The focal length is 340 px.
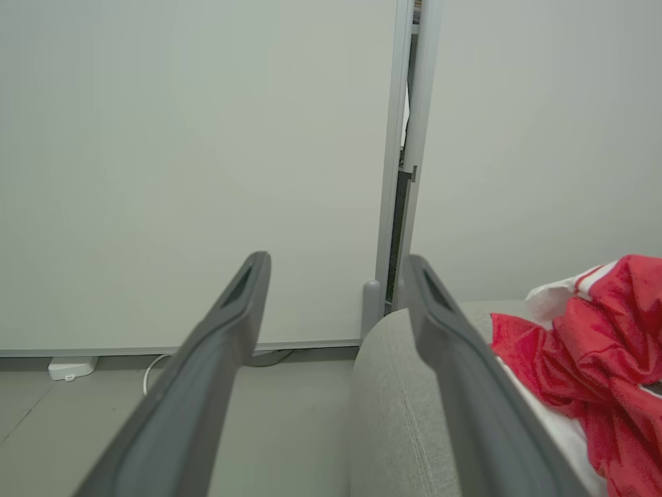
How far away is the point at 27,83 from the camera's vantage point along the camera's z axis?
55.8cm

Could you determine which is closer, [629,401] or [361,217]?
[629,401]

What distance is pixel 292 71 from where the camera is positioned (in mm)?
586

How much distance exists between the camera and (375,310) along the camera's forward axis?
31.11 inches

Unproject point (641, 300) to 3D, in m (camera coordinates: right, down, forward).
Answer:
(0.210, 0.035, 0.215)

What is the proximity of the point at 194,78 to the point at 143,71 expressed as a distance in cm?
8.3

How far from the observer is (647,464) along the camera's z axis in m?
0.18

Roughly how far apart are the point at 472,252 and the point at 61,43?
2.840ft

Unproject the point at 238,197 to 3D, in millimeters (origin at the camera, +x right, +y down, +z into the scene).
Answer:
(-183, -99, 666)

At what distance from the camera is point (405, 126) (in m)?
0.65

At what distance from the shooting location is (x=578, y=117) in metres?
0.64

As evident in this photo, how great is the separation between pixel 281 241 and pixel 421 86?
15.92 inches

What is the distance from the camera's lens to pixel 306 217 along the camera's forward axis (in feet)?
2.27

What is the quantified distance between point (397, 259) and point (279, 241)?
27.0cm

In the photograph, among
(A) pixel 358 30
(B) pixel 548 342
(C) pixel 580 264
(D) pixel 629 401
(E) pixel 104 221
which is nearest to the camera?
(D) pixel 629 401

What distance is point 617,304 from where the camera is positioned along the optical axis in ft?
0.75

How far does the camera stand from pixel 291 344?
813mm

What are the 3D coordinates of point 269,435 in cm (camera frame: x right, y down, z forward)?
(-12.3, 37.2, 67.0)

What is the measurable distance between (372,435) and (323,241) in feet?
1.39

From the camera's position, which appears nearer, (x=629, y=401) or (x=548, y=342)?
(x=629, y=401)

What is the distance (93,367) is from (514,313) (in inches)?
36.38

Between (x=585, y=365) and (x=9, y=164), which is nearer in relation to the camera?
(x=585, y=365)

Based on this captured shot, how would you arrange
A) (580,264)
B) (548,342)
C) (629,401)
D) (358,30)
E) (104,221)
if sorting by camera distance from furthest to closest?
(580,264) > (104,221) > (358,30) > (548,342) > (629,401)
